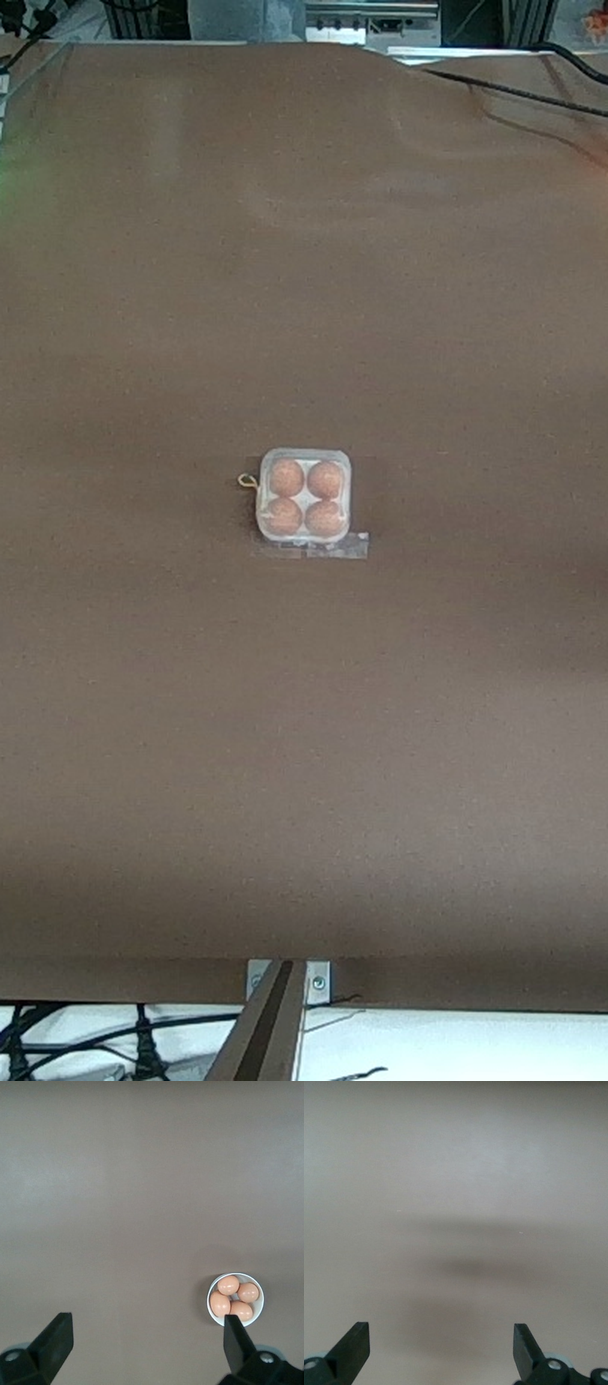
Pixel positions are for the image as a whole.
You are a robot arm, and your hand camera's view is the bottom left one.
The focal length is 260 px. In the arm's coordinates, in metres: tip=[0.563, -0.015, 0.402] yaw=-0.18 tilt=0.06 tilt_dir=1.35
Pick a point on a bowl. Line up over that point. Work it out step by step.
Bowl: at (235, 1299)
Where the gripper would land: (160, 1243)
Offset right in the image ≈ 0.158 m
Offset up in the image ≈ -0.122 m
Image right, in the arm's axes = (cos(yaw), sin(yaw)) = (cos(-0.18), sin(-0.18)) = (0.984, -0.179)
Image up, in the arm's axes = (-sin(yaw), cos(yaw)) = (0.179, 0.984)
Move = offset right * image right + offset up * image up = 0.158 * (0.984, -0.179) + (-0.122) * (0.179, 0.984) = (0.134, -0.148) m
Goal = tip + move = (0.563, -0.015) + (0.134, -0.148) = (0.697, -0.163) m
Length of the move = sqrt(0.134^2 + (-0.148)^2) = 0.200 m
Lined up before moving (within 0.02 m)? 0.200 >= 0.02, so no
